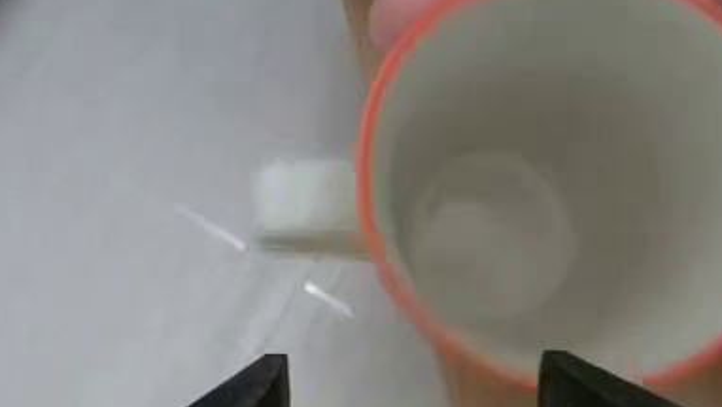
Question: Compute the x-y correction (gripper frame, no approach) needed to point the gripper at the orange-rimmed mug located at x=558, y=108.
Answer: Right by 3.8 centimetres and up by 4.3 centimetres

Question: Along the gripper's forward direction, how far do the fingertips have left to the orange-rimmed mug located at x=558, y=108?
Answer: 5.6 centimetres

